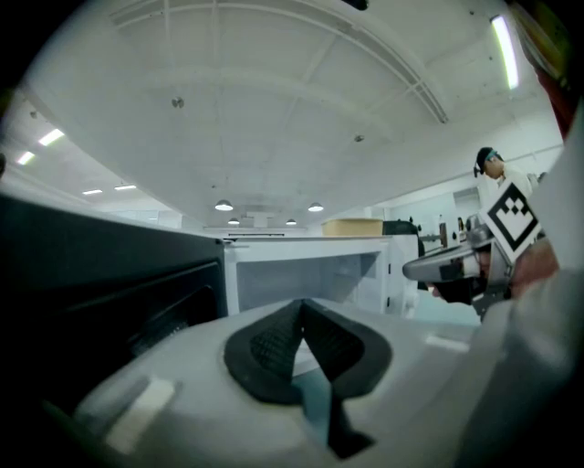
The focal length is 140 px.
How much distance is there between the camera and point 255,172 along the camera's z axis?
3.599 metres

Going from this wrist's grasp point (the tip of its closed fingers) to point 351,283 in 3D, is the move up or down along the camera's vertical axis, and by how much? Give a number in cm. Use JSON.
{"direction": "down", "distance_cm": 9.1}

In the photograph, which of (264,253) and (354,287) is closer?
(264,253)

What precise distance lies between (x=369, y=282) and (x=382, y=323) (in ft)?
0.944

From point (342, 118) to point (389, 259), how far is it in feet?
9.699

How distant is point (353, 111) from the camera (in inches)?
76.00

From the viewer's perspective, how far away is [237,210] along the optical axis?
5511 mm

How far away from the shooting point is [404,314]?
25.1 centimetres

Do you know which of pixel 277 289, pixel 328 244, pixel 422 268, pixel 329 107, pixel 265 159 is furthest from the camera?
pixel 265 159

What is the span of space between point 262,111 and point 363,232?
2851mm

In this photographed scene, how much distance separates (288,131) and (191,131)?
2000 millimetres

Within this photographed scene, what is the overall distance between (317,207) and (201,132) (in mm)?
3740

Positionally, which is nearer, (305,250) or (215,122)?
(305,250)

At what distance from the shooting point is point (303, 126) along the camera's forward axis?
2357mm

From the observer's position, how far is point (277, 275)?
0.452 metres

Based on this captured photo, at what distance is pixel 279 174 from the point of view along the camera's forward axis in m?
3.796

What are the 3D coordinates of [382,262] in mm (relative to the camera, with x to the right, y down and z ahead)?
(190, 66, 272)

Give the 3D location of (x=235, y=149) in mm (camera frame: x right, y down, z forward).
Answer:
(-1395, -1914, 2742)

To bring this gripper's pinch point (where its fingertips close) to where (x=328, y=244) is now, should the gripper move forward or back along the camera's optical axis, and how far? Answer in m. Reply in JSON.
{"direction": "forward", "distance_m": 0.110}

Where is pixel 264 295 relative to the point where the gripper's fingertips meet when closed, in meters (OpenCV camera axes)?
(-0.114, 0.152, 0.311)

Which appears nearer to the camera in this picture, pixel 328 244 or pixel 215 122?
pixel 328 244

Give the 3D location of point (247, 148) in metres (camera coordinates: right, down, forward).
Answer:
(-1.115, -1.922, 2.770)

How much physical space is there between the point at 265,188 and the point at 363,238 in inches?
180.26

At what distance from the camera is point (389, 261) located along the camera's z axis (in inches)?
11.06

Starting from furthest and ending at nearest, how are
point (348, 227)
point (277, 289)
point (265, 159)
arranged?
point (265, 159) > point (277, 289) > point (348, 227)

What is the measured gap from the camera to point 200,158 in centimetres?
273.9

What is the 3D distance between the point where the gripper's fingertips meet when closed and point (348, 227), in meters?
0.254
